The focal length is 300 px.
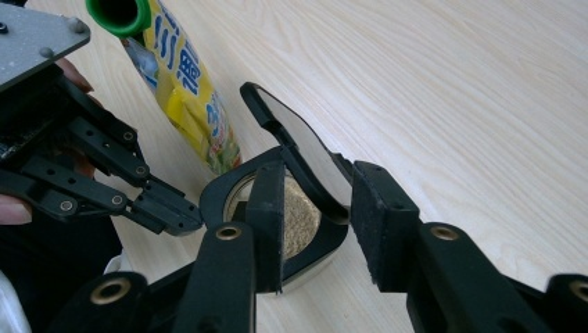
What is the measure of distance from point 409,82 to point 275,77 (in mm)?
142

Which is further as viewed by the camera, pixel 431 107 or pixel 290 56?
pixel 290 56

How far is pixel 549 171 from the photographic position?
0.873 ft

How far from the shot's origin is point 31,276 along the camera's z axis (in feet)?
1.034

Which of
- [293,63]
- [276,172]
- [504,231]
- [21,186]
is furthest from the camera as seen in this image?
[293,63]

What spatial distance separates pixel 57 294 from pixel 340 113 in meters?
0.354

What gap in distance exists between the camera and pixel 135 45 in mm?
129

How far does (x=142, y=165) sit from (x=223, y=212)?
2.20 inches

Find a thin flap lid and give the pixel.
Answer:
(298, 149)

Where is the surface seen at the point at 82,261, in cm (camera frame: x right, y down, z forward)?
(-25.7, 11.6, 36.4)

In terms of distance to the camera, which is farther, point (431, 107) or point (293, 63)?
point (293, 63)

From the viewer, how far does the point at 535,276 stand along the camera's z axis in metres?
0.230

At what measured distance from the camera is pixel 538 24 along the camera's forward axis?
342 millimetres

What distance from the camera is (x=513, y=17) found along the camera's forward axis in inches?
13.74

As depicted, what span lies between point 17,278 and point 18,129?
0.821 feet

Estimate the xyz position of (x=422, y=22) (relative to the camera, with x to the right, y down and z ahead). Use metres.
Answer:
(0.151, -0.168, 0.351)

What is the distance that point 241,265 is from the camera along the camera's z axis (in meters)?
0.060

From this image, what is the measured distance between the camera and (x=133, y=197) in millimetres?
274
